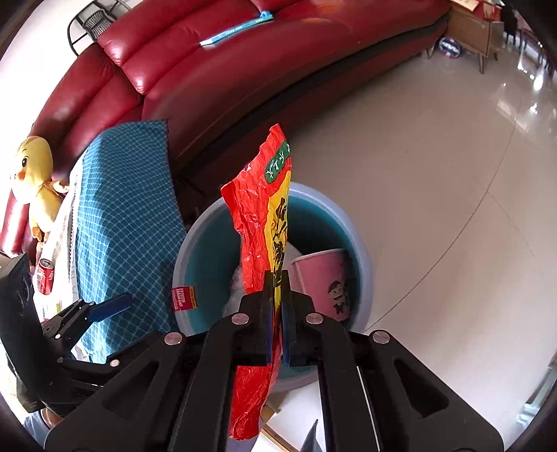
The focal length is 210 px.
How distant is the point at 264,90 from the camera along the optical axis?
496 mm

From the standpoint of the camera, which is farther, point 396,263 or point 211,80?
point 396,263

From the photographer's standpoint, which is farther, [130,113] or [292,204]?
[130,113]

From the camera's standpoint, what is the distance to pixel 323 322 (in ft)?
0.245

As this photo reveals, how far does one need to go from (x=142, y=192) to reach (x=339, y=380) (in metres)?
0.393

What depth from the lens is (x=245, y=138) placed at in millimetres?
605

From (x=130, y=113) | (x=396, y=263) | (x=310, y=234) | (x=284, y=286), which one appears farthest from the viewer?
(x=130, y=113)

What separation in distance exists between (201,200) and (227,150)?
0.683ft

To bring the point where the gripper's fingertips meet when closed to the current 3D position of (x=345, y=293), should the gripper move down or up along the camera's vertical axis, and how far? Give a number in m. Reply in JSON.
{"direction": "down", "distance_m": 0.045}

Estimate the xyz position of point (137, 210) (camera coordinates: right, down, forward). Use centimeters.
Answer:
(-22.2, -2.2, 29.4)

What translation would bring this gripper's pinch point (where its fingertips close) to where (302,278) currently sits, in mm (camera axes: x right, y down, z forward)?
(30, 26, 110)

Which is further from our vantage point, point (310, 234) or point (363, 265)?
point (310, 234)

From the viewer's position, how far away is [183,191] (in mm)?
623

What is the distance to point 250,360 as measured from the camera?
0.066 m

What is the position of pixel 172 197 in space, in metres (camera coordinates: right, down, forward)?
(-0.210, -0.054, 0.397)

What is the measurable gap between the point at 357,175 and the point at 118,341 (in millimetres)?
738

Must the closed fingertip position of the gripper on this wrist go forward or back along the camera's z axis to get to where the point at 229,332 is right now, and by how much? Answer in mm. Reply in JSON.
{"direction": "back", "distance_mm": 61}

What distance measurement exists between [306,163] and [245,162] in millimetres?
221

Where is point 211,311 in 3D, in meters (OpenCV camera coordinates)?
(-0.089, 0.122, 0.272)

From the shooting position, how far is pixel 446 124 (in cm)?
60.2

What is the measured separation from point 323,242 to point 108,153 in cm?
44.7

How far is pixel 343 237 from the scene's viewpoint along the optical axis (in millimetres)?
216

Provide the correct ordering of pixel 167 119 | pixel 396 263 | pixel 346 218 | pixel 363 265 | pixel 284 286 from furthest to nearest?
pixel 396 263 > pixel 167 119 > pixel 346 218 > pixel 363 265 > pixel 284 286

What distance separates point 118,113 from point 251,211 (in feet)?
3.387

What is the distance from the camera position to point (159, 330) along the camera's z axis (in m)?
0.205

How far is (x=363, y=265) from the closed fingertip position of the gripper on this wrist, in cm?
9.2

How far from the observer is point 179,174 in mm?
553
